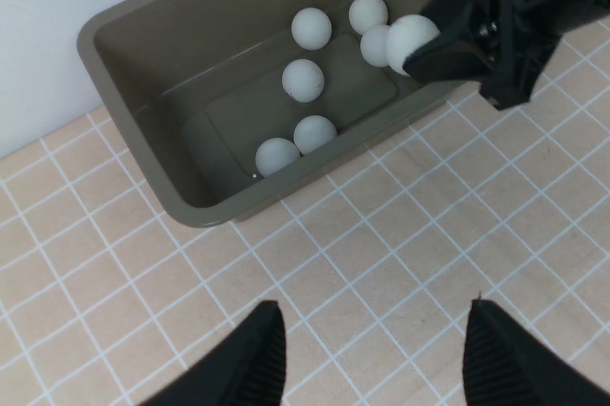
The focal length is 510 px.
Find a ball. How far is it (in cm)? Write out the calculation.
Position in the image: (302, 78)
Opposite edges: (288, 65), (318, 95)
Apparent size = √((318 − 288)² + (95 − 65)²) = 42 px
Actual size ≈ 3.9 cm
Depth = focal length × actual size ÷ apparent size = 510 × 3.9 ÷ 42 = 47.4 cm
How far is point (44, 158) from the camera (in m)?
0.48
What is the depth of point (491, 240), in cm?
44.9
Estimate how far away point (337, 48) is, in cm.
52.9
